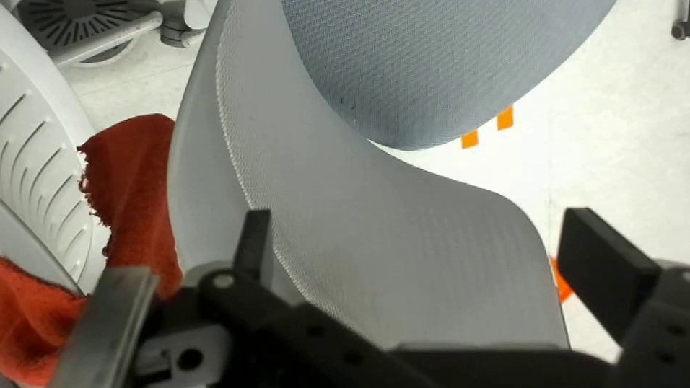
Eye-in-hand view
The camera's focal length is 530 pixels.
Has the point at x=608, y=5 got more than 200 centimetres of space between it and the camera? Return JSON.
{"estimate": false}
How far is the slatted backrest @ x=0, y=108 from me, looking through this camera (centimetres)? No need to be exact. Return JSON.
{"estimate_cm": 59}
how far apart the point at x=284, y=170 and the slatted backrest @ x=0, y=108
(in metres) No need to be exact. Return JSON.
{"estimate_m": 0.46}
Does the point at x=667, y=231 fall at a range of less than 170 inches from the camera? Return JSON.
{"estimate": true}
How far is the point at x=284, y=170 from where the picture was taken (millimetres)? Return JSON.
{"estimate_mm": 308}
